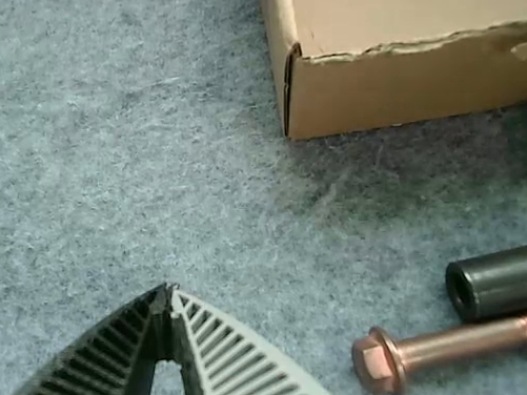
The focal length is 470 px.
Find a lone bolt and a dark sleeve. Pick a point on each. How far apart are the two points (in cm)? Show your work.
Lone bolt: pixel (432, 352), depth: about 13.6 cm
Dark sleeve: pixel (492, 281), depth: about 13.5 cm
Offset across the image: about 2.6 cm
Depth offset = 13.6 - 13.5 = 0.1 cm
Distance = sqrt(offset across the image^2 + depth offset^2) = sqrt(2.6^2 + 0.1^2) = 2.6 cm
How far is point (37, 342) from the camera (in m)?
0.170
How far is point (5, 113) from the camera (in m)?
0.206
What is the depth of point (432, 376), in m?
0.144
